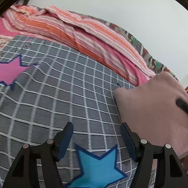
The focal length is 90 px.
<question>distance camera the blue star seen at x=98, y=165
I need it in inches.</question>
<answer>6 in</answer>
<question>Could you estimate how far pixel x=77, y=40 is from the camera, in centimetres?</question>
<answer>38 cm</answer>
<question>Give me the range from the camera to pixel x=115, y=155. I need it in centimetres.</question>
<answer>18 cm</answer>
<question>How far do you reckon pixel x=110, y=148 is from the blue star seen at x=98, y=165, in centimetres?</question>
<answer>6 cm</answer>
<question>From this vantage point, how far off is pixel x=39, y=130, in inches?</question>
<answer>5 in</answer>
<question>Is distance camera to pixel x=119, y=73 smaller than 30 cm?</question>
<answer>No</answer>
